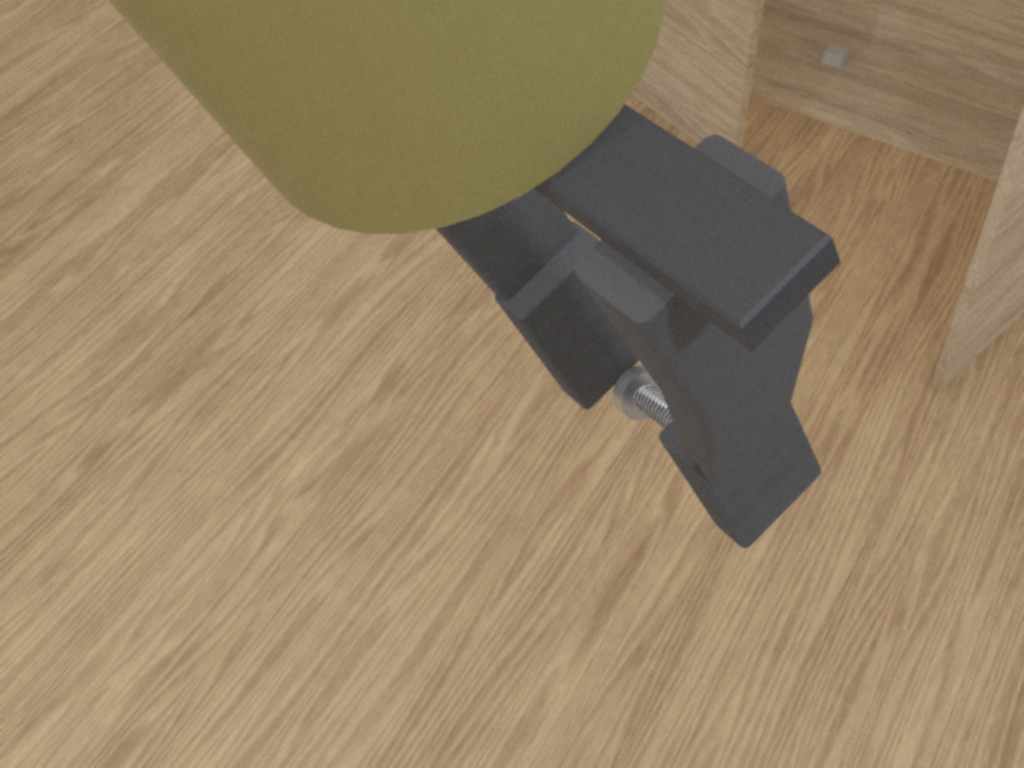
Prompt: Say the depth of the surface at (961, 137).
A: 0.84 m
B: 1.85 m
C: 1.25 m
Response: B

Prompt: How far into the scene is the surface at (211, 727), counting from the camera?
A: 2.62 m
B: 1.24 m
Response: B

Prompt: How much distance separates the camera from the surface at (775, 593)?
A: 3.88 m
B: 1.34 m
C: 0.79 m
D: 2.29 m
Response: B

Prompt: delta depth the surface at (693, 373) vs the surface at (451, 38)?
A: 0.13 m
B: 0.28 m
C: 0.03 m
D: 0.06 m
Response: C

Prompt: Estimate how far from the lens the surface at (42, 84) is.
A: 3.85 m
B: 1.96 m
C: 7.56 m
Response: B

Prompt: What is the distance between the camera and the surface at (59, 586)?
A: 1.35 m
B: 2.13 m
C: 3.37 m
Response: A

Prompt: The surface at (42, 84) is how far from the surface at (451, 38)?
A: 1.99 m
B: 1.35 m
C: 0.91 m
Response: A

